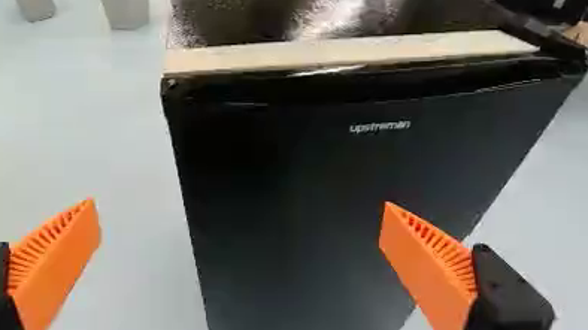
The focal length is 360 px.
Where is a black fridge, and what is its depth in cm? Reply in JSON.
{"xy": [335, 87], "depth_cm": 37.6}
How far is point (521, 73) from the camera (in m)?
0.39
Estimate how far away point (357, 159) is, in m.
0.44
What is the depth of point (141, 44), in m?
2.10
